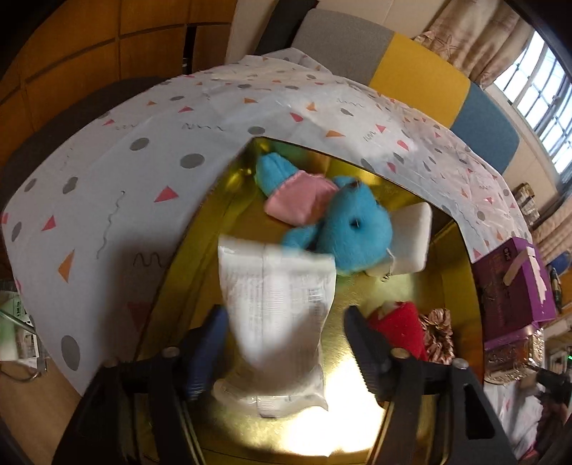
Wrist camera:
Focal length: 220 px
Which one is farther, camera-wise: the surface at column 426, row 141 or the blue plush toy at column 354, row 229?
surface at column 426, row 141
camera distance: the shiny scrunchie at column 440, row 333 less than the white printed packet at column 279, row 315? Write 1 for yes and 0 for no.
0
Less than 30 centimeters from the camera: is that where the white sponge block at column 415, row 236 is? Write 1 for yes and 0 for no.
1
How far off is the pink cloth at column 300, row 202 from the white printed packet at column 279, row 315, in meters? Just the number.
0.109
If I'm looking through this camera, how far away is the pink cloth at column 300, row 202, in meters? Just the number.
0.189
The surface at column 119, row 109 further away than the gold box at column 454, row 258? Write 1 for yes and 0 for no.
1
